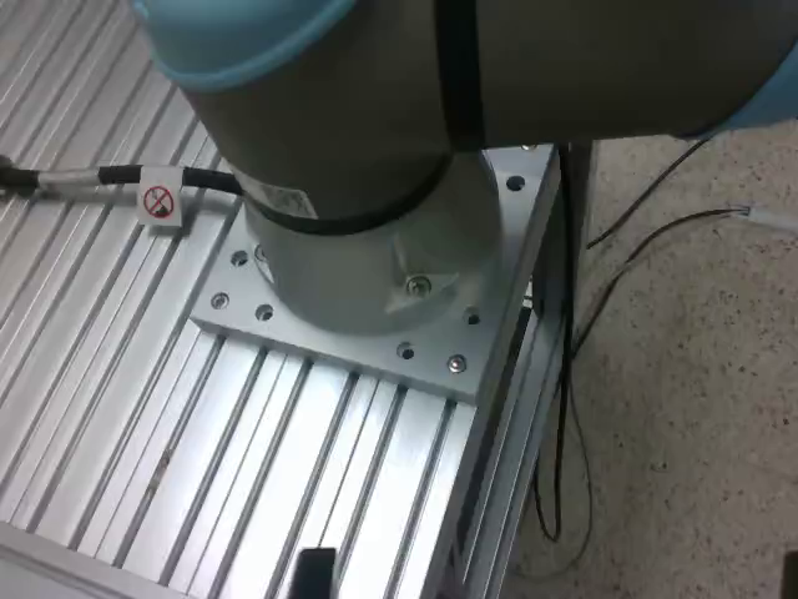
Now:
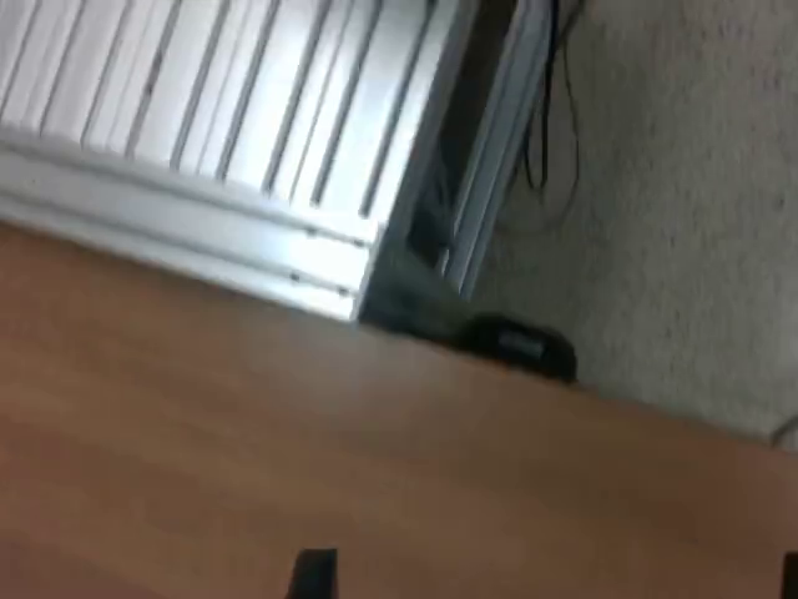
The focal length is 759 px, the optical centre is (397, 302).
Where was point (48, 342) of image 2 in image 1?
out of view
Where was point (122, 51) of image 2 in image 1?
[126, 457]
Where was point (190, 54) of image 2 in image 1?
[195, 463]
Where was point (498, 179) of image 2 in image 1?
[508, 519]
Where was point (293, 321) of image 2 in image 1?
out of view
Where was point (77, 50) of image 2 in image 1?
[80, 453]
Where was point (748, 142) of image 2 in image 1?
[765, 486]
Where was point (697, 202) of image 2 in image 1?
[720, 549]
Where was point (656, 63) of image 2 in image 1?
[661, 400]
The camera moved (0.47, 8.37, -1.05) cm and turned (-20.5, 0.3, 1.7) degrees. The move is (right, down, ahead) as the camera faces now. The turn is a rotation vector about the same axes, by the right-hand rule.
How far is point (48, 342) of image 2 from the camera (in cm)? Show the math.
Same point in image 1: out of view, so can't triangulate
Estimated depth ≈ 52.6 cm
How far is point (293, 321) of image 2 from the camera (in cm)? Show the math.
Same point in image 1: out of view, so can't triangulate
Estimated depth ≈ 49.8 cm
